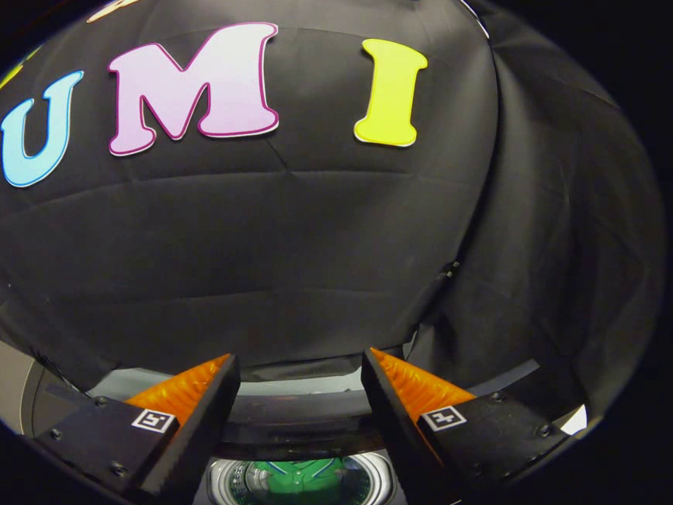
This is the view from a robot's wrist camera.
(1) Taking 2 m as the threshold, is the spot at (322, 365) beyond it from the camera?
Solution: No
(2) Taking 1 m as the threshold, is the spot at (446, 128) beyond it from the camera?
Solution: No
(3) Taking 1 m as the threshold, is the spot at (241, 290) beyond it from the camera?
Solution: No
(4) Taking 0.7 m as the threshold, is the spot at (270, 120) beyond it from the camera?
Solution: No
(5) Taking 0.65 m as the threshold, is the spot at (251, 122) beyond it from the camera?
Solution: No
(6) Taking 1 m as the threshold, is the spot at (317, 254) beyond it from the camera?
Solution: No
